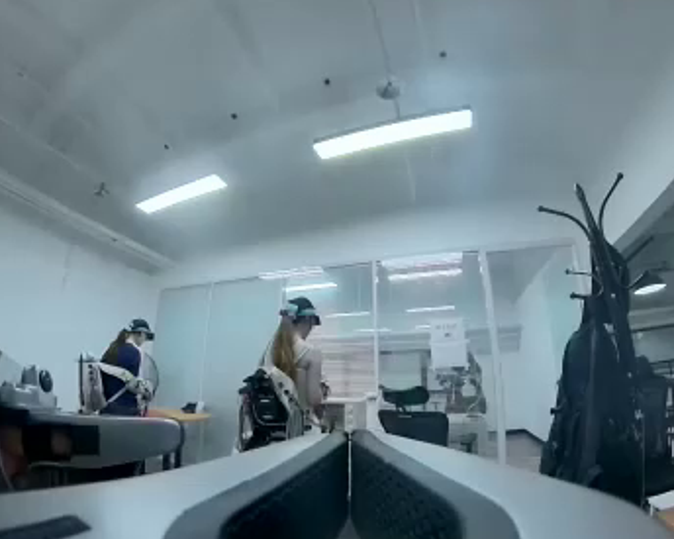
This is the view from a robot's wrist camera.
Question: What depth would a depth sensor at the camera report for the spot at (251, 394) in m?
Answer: 1.45 m

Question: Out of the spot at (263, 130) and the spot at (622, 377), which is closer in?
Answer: the spot at (622, 377)

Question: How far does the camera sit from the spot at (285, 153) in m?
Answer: 3.26 m

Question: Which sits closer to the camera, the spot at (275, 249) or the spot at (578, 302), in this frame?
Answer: the spot at (578, 302)

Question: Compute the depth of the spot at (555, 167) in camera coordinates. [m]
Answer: 2.75 m

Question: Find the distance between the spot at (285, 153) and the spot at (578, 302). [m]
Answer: 3.43 m

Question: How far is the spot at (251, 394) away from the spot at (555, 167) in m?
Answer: 3.63 m

